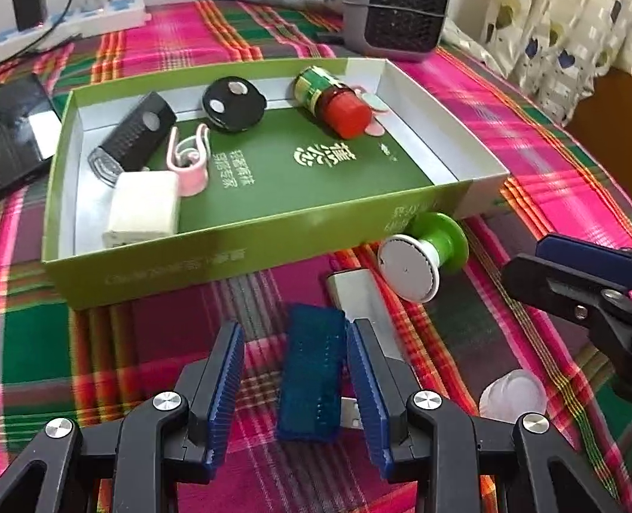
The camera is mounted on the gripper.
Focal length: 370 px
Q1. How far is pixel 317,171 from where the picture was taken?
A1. ~21.1 cm

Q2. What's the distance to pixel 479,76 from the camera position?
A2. ~39.1 cm

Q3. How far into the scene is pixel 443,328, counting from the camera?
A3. ~16.3 cm

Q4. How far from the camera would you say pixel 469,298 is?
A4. ~17.6 cm

